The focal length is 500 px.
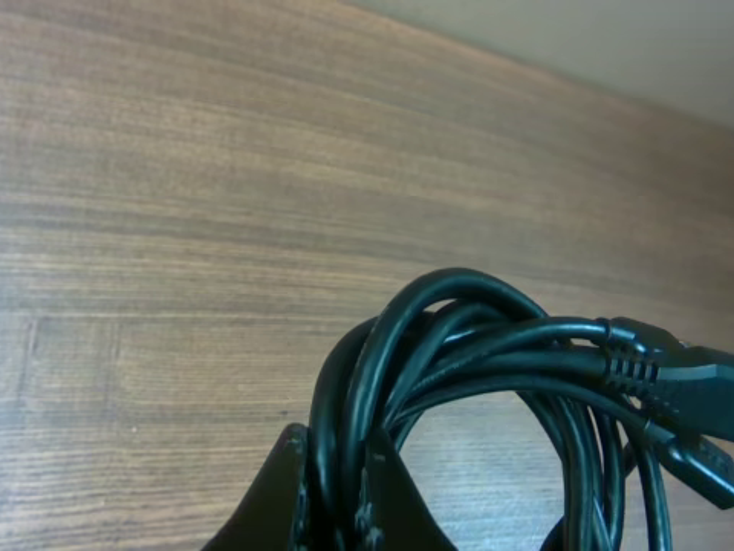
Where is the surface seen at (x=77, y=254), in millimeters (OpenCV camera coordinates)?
(-149, -11, 245)

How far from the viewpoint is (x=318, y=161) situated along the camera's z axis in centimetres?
33.6

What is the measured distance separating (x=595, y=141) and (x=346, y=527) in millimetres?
491

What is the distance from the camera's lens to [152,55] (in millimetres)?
308

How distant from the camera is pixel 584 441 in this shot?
143mm

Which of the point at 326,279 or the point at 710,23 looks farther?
the point at 710,23

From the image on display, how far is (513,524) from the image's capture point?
0.979 feet

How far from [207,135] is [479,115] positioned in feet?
0.778

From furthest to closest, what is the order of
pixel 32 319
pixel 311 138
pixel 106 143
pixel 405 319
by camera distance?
1. pixel 311 138
2. pixel 106 143
3. pixel 32 319
4. pixel 405 319

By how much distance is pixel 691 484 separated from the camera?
13.3 centimetres

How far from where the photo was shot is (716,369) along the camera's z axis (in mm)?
123

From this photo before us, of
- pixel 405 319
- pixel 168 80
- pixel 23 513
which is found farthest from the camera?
pixel 168 80

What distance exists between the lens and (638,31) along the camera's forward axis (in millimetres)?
476

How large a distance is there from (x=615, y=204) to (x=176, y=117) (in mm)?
386

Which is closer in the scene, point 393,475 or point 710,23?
point 393,475

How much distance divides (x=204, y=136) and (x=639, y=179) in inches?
16.49

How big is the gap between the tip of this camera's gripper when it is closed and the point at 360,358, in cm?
1.9

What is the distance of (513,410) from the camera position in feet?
1.080

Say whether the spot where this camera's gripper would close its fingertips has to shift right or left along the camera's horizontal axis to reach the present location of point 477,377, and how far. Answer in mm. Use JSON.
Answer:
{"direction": "right", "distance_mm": 33}

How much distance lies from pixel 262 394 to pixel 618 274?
323 mm

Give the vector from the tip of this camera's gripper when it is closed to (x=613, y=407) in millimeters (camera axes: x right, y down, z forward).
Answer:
(70, 0, 37)

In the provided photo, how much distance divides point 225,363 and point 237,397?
19 millimetres

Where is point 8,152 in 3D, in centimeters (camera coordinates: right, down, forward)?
(-18.9, -6.5, 24.8)

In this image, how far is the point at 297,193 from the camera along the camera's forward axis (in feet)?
1.043

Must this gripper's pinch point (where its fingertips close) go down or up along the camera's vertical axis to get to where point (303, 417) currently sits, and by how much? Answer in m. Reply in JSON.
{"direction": "down", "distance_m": 0.042}

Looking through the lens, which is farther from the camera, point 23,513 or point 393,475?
point 23,513

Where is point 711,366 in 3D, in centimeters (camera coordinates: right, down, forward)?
(8.3, 2.2, 12.4)
